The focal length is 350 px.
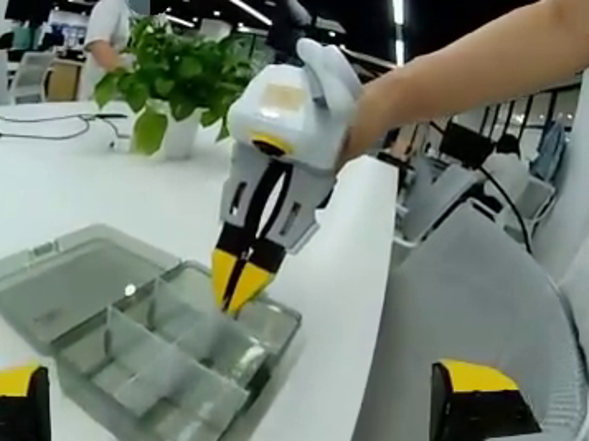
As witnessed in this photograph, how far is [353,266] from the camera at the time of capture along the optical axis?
1.666ft

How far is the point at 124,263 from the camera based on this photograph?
294 mm

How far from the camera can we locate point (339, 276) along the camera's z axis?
0.467m

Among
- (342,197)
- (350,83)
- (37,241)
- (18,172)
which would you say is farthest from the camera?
(342,197)

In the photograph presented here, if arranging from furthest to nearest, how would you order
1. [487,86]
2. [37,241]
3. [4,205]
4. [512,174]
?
[512,174] > [4,205] > [37,241] > [487,86]

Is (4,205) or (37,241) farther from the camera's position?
(4,205)

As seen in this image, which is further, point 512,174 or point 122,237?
point 512,174

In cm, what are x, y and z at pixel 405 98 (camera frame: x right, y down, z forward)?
(9.7, -10.2, 27.3)

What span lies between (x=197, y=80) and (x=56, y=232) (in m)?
0.419

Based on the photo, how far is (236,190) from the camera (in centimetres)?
26.0

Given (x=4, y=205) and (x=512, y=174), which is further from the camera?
(x=512, y=174)

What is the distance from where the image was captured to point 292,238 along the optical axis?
251 mm

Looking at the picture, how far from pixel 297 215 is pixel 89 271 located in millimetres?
187

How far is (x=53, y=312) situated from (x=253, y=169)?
18.6 cm

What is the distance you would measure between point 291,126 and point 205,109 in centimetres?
55.3

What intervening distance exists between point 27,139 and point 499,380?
82.5 cm

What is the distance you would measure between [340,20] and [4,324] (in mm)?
6039

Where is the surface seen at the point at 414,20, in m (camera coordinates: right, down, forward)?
(1.991, -3.030, 4.527)

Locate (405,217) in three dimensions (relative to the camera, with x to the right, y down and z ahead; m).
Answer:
(0.537, -0.015, 1.621)

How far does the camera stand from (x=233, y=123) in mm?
203

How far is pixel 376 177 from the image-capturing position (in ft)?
4.247

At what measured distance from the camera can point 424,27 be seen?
462.0 cm

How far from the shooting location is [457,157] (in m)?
3.097
